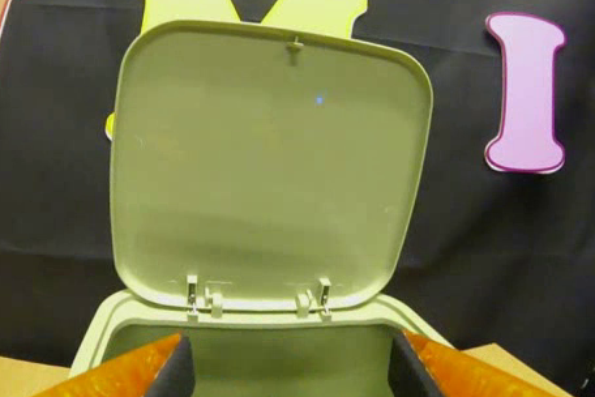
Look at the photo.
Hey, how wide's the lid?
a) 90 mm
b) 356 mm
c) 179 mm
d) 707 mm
c
